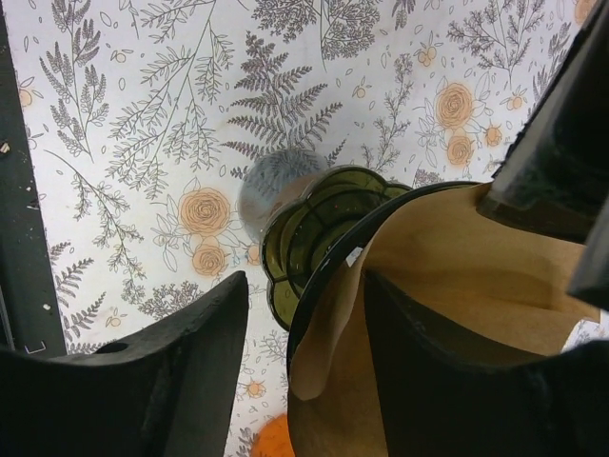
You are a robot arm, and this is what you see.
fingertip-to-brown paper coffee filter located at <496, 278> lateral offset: right by 7.4 centimeters
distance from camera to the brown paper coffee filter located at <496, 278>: 14.1 centimeters
